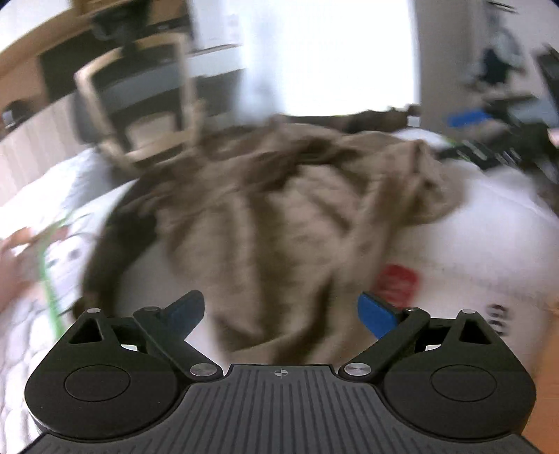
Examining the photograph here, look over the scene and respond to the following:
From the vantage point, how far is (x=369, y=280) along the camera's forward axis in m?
0.187

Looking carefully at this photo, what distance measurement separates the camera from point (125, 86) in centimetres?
78.7

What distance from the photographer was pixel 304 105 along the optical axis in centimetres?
109.6

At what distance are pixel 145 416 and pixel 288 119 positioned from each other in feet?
1.299

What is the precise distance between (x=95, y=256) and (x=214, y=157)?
0.211 meters

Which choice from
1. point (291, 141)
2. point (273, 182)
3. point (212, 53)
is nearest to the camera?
point (273, 182)

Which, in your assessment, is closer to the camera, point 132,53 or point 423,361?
point 423,361

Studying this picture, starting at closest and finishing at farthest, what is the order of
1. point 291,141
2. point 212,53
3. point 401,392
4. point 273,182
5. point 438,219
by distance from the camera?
1. point 401,392
2. point 438,219
3. point 273,182
4. point 291,141
5. point 212,53

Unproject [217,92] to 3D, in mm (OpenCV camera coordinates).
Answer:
(-475, -1029, 1700)

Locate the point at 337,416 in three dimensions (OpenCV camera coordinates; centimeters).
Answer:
(1.2, 3.9, 4.4)

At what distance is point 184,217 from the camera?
253 mm

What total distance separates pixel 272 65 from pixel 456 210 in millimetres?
1217

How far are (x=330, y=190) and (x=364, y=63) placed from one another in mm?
710

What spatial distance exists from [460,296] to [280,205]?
187mm

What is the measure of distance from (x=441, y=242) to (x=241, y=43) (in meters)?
1.554

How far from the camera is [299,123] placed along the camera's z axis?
1.186ft

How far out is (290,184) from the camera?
27.8 cm

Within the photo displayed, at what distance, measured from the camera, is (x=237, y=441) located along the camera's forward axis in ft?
0.124

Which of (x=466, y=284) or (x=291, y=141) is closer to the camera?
(x=466, y=284)

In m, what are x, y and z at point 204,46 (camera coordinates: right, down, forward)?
(-0.462, -1.105, 1.232)

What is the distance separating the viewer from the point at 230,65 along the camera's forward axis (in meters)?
1.282

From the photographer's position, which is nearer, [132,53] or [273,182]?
[273,182]

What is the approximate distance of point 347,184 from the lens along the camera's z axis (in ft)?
0.820
